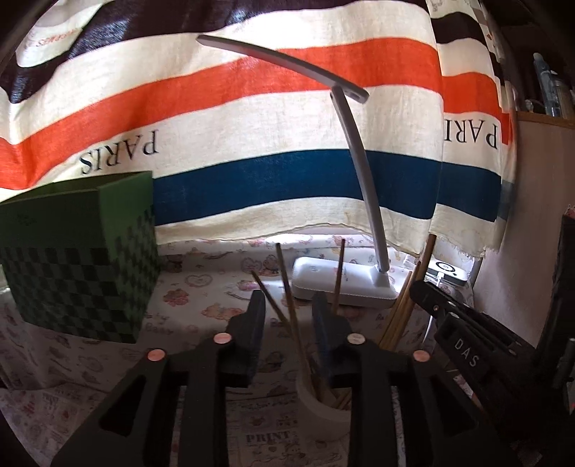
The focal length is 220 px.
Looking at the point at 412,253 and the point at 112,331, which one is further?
the point at 412,253

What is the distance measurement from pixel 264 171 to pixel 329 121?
0.336ft

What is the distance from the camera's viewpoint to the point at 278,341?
211 mm

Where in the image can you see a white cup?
(316, 410)

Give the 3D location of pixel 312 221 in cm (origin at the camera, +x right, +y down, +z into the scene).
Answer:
(3.6, -2.6, 29.9)

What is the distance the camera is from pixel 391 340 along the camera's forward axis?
0.663ft

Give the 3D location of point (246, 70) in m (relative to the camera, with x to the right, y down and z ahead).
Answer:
(-0.049, -0.208, 0.209)

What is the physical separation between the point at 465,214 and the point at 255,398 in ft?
1.236

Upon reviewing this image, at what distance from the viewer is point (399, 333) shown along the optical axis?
200 mm

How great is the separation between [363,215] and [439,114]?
0.162 meters

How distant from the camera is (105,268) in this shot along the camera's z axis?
0.115m

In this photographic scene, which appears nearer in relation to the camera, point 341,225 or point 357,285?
point 357,285

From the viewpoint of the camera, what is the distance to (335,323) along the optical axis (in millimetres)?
87

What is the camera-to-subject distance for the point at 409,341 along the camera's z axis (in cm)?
30.0

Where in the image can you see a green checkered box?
(79,259)

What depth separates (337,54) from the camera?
190 mm

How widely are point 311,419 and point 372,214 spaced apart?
23.4cm

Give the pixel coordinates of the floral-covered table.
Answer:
[108, 359]

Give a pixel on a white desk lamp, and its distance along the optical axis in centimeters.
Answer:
[346, 284], 24.5 centimeters

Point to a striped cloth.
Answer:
(252,144)

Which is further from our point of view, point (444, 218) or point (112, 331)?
point (444, 218)

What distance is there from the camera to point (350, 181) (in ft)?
0.870
